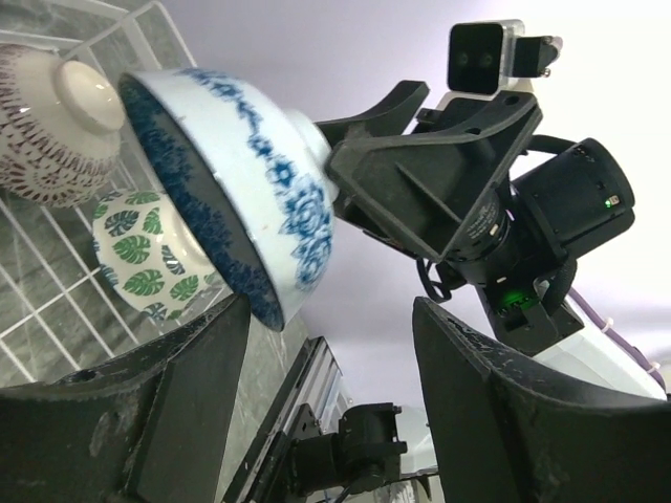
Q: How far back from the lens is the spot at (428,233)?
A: 21.0 centimetres
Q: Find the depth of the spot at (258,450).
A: 49.1 centimetres
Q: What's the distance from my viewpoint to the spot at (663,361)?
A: 73.9 centimetres
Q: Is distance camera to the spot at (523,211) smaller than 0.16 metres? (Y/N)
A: N
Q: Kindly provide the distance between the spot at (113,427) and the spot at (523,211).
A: 28.3 centimetres
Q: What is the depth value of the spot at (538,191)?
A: 27.7 centimetres
